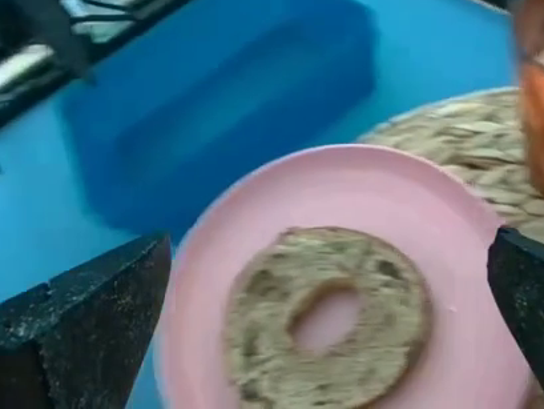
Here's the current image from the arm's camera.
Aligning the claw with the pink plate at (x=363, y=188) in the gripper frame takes 4.1cm right and 5.2cm down.
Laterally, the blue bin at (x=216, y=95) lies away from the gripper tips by 8.0cm left.
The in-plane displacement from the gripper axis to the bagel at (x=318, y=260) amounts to 0.9cm right and 7.6cm down.
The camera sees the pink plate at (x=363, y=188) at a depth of 27.8cm.
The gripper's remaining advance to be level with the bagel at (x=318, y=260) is 11.4cm.
